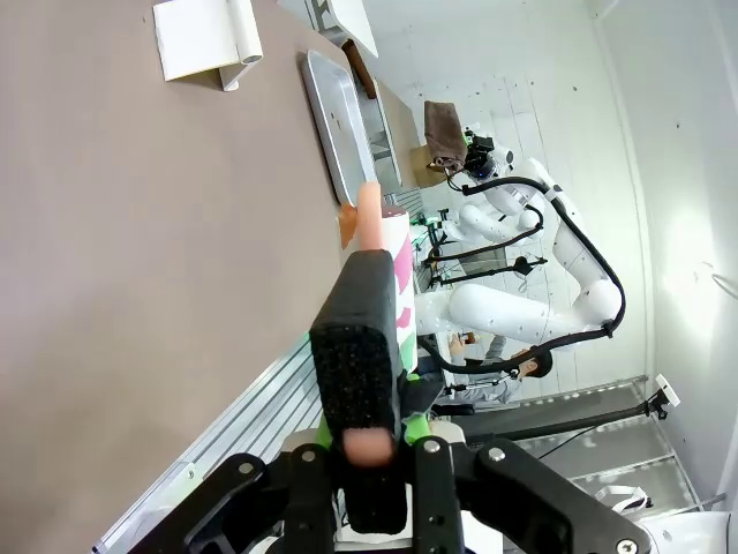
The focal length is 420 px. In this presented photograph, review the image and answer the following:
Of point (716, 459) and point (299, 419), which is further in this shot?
point (716, 459)

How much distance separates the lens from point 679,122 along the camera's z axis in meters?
2.275

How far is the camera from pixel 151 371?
1.038ft

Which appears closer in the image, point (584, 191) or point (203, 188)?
point (203, 188)

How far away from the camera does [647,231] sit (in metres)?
3.441

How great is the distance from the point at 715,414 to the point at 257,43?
3.612m

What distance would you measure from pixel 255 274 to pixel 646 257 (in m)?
4.274

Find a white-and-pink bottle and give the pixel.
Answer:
(401,284)

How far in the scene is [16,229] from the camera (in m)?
0.206

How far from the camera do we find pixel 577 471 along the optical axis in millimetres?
3223

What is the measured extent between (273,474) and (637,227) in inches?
175.89

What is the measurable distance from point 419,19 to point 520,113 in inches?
54.77

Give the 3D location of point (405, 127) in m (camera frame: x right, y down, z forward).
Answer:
(0.196, -1.162, 2.675)

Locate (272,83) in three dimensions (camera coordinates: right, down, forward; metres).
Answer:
(-0.173, -0.358, 0.620)

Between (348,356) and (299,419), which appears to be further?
(299,419)

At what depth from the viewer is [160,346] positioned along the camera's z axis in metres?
0.332

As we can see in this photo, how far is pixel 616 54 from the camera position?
2.935 metres

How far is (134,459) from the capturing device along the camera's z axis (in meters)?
0.276
